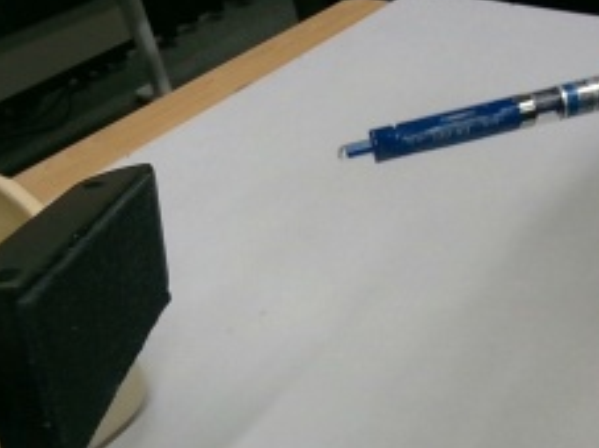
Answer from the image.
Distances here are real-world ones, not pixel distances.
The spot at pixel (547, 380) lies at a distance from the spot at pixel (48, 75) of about 176 centimetres.
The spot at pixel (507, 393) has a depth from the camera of 25 centimetres.
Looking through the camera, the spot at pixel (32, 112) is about 209 centimetres away.
